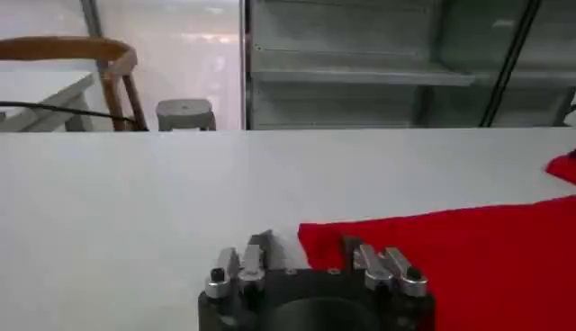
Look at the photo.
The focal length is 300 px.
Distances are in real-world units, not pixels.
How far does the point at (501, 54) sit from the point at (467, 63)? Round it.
About 17 centimetres
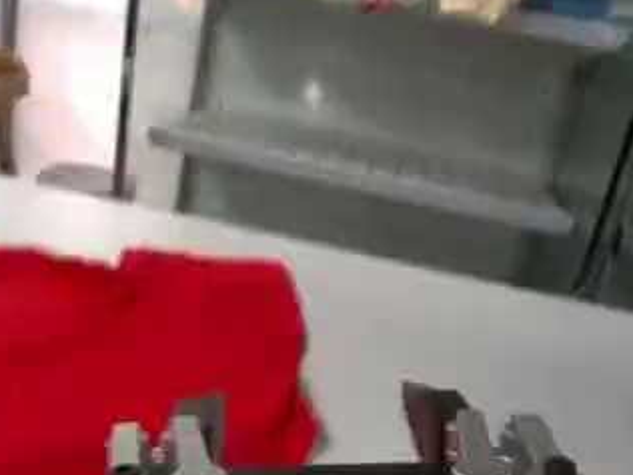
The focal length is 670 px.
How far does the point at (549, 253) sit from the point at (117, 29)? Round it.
About 138 centimetres
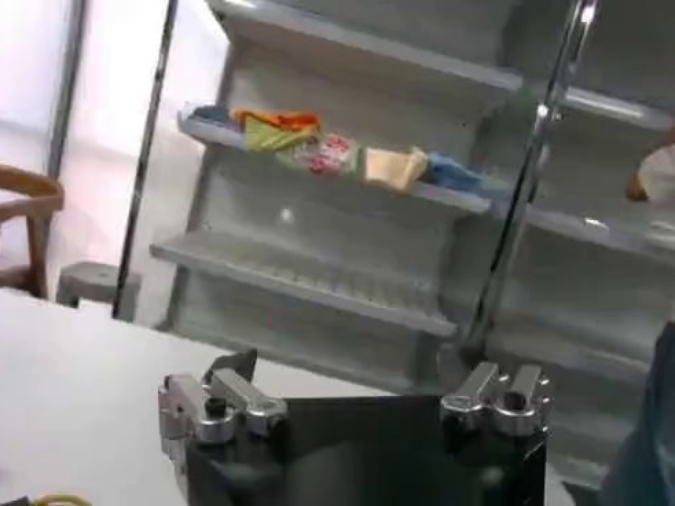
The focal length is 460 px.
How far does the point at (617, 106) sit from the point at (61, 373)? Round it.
About 128 centimetres
